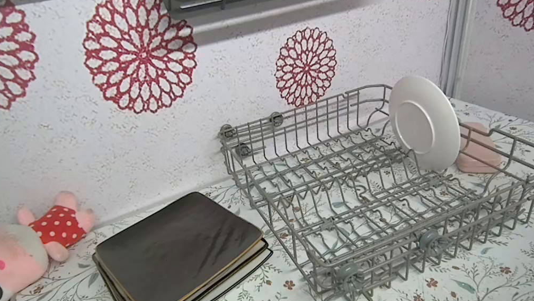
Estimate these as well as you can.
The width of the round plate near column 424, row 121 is 11.4 cm.
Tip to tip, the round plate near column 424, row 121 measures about 17.1 cm.
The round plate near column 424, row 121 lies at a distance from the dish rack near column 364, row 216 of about 19.4 cm.
